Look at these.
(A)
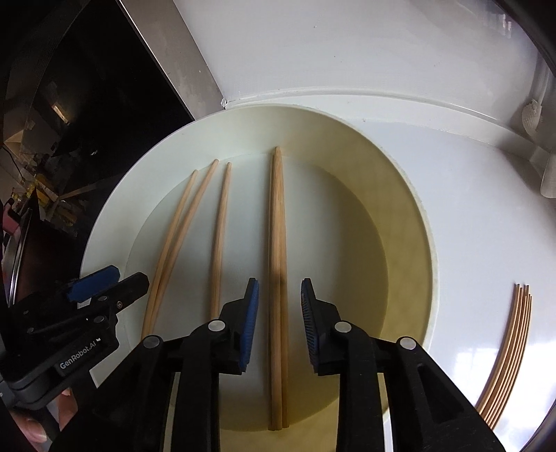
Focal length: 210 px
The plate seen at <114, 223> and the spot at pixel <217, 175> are 13 cm apart.
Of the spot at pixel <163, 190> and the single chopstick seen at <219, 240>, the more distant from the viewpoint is the spot at pixel <163, 190>.
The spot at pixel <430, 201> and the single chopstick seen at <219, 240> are 21 cm apart.
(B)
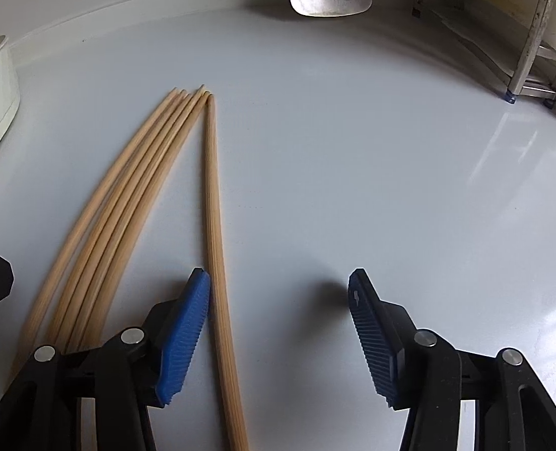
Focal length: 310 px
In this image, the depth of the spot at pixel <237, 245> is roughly 14 cm.
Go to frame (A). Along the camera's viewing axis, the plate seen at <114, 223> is 18 cm out.
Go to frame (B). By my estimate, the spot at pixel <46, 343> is 11 cm from the camera.
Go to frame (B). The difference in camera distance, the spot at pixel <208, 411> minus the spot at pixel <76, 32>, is -21 cm.
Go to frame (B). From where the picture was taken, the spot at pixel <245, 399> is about 10 cm away.
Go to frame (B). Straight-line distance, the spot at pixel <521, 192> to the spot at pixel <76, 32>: 53 cm.
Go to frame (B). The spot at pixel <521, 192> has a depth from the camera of 15 cm.
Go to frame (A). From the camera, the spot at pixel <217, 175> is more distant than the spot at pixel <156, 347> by 15 cm.
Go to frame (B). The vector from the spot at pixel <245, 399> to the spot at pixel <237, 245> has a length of 7 cm.
